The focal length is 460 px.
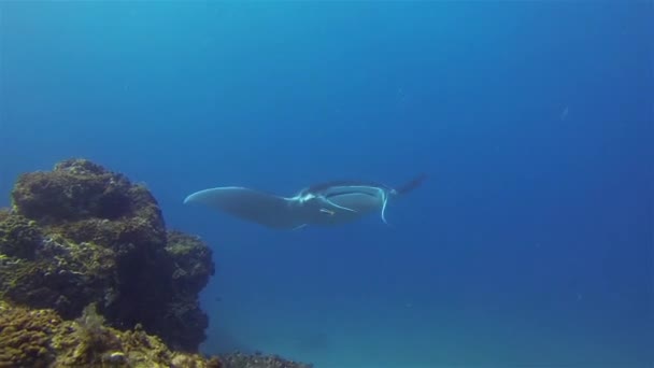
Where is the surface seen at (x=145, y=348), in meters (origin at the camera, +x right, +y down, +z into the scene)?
(-1.25, 1.13, 3.18)

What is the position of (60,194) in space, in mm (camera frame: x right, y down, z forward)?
(-3896, 150, 6762)

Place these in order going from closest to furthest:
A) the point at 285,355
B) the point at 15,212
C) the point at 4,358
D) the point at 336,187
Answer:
the point at 4,358, the point at 15,212, the point at 336,187, the point at 285,355

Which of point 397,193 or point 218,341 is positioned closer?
point 397,193

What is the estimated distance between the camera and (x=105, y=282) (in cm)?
562

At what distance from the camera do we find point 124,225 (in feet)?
21.0

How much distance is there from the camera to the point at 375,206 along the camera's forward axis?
37.2 feet

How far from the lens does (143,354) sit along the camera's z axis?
3029mm

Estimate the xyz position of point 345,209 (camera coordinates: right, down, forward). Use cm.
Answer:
(46, 62, 1130)

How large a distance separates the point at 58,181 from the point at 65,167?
3.53ft

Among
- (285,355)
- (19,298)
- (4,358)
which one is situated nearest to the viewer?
(4,358)

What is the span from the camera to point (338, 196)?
11.0m

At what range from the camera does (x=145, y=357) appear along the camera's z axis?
2.98m

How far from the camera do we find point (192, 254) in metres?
8.86

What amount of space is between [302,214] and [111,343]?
29.6ft

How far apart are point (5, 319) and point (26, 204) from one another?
13.6 feet

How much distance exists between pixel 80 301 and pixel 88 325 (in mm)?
2643

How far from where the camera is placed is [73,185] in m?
6.91

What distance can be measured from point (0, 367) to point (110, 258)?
10.9ft

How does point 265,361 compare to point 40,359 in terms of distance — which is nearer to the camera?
point 40,359

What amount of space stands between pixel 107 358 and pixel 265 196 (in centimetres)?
828

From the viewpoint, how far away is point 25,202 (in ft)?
21.5

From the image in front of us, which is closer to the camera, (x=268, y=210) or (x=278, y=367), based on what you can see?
(x=278, y=367)
